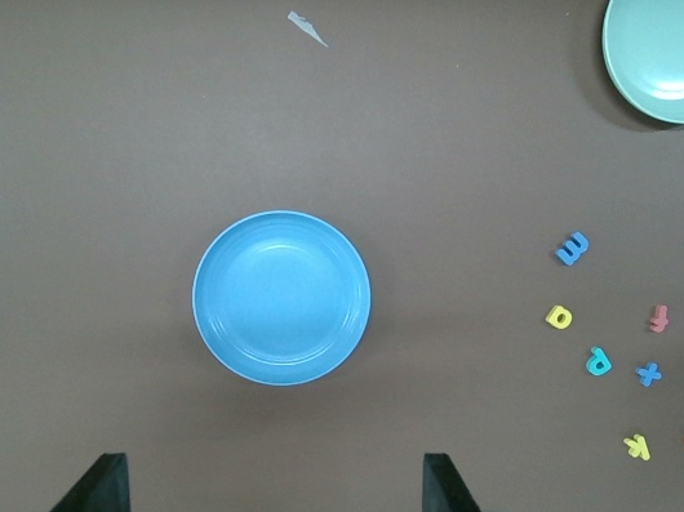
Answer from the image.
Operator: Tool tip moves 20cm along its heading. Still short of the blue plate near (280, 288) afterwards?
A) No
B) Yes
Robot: B
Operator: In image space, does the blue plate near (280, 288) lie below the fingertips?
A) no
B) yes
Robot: A
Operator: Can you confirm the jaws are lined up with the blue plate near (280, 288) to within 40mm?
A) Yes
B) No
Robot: A
